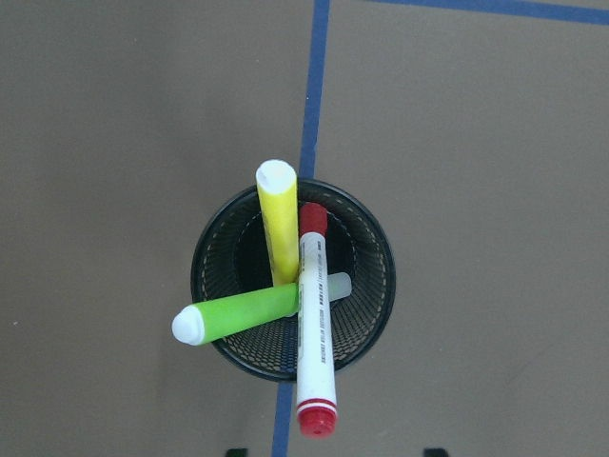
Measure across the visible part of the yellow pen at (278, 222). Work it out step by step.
Real size: about 1.5 cm
Opposite edges: (264, 223), (297, 222)
Size in pixels = sqrt((297 - 264)^2 + (223 - 222)^2) = 33 px
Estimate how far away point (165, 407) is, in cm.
29.4
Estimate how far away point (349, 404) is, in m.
0.295
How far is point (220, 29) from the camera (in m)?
0.286
